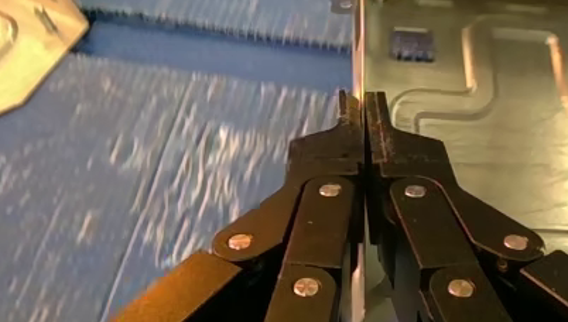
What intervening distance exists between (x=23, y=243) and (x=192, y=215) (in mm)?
51

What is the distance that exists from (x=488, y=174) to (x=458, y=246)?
0.087m

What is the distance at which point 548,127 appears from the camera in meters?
0.181

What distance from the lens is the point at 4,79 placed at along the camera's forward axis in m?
0.213

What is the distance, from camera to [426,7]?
7.44 inches

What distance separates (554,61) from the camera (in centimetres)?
18.7

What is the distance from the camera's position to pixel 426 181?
11.9 centimetres

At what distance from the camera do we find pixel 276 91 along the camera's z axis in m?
0.201

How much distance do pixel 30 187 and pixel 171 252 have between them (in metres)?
0.051

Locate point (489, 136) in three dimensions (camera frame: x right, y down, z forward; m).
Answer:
(0.061, -0.007, 0.180)

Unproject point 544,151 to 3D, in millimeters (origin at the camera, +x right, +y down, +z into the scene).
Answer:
(77, -3, 178)

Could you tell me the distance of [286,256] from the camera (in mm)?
97

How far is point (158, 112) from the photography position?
202 millimetres

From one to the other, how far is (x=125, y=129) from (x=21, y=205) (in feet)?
0.124

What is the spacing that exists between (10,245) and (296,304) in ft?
0.432

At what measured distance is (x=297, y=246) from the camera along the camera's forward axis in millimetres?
99

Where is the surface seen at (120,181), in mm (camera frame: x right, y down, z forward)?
(-50, 6, 194)

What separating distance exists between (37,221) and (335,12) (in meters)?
0.115
